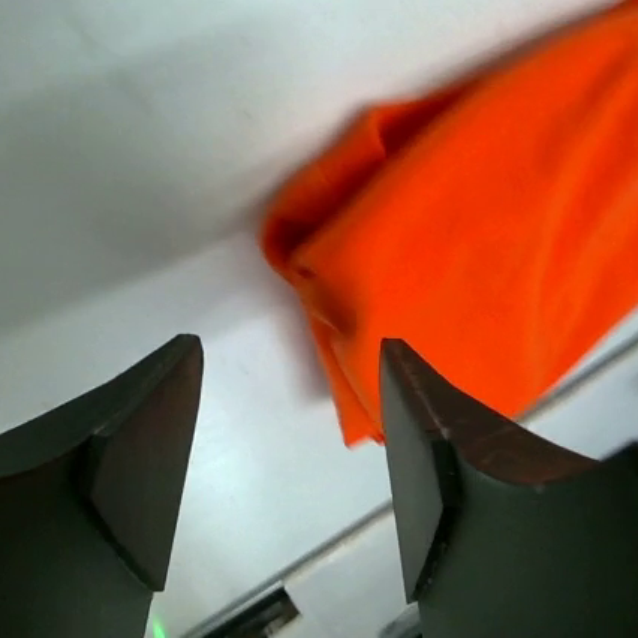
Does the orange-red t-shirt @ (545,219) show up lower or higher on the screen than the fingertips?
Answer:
Higher.
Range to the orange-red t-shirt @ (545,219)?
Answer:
About 220 millimeters.
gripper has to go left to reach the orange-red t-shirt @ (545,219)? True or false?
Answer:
False.
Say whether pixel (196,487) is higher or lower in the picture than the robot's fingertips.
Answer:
Lower.
